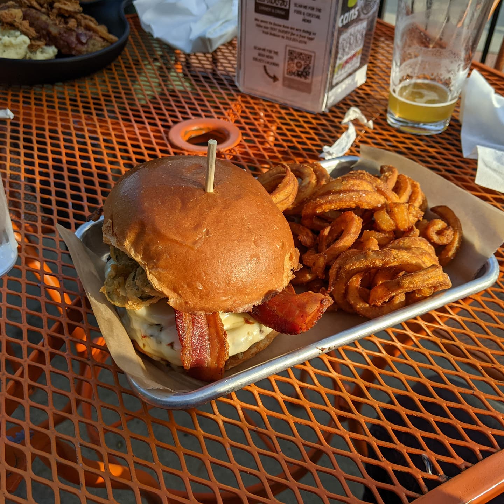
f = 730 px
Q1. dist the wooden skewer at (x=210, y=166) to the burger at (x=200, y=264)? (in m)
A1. about 0.057 metres

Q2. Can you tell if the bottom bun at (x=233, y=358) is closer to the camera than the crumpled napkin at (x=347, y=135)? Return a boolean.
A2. true

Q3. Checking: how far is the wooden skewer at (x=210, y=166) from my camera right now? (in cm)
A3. about 42.0 centimetres

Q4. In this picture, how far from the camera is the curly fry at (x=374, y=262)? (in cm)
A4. about 47.4 centimetres

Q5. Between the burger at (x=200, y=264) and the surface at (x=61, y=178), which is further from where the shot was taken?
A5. the surface at (x=61, y=178)

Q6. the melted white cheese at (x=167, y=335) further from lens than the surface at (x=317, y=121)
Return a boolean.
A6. false

